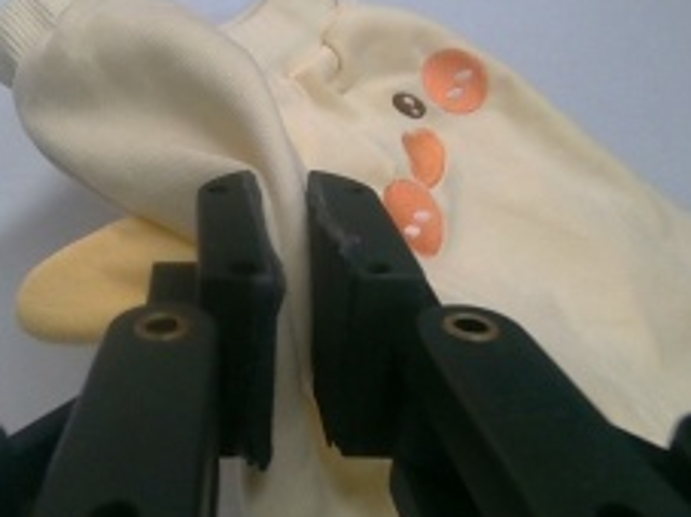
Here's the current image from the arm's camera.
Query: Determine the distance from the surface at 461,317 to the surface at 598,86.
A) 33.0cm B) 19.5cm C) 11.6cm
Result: A
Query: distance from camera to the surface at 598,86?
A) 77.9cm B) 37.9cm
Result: B
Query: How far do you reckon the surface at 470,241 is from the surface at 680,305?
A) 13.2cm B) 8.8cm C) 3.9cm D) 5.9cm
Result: B
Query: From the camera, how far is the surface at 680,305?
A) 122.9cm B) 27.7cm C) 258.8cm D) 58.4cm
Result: B
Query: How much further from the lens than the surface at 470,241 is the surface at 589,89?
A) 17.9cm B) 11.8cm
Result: B
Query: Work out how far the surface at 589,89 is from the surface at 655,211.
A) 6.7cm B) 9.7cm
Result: B
